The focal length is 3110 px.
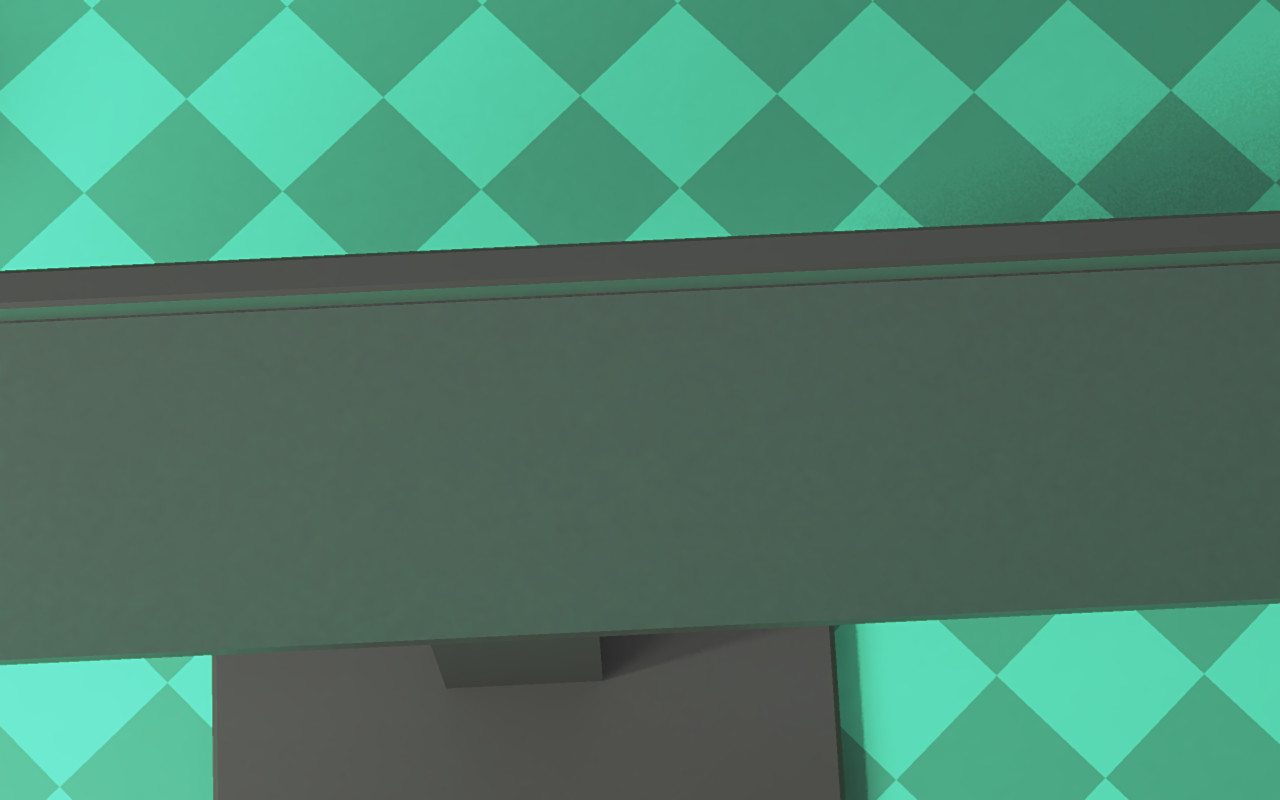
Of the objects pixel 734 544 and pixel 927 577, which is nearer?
pixel 734 544

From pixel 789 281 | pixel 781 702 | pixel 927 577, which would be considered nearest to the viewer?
pixel 789 281

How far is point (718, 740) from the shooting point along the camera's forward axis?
3.563 feet

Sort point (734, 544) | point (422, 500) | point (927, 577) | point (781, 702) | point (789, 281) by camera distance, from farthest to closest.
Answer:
point (781, 702) → point (927, 577) → point (734, 544) → point (422, 500) → point (789, 281)

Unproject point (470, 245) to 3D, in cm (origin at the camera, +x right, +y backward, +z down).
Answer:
(-6.2, -114.5, -5.7)

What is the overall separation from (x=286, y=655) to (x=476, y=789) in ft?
0.271

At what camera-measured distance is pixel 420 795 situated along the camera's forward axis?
1.081 m

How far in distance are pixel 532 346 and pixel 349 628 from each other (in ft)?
0.971

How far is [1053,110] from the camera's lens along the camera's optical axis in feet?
3.800

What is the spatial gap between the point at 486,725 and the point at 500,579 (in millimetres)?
224

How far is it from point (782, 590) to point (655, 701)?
193 millimetres

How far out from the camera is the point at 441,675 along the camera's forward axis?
1092 millimetres

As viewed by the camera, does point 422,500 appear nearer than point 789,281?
No

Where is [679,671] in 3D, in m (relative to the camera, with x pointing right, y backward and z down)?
(0.014, -1.092, 0.095)

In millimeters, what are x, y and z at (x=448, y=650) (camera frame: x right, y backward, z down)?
(-63, -1024, 82)

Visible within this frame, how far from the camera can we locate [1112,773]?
1093 millimetres

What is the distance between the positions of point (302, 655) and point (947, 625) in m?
0.229

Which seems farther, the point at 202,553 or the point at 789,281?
the point at 202,553

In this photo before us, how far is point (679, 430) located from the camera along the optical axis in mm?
725

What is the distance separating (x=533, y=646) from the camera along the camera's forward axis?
1.024 meters

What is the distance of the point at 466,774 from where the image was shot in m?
1.083

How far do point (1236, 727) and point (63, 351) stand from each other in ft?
1.894

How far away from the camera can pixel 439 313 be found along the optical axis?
0.626 m
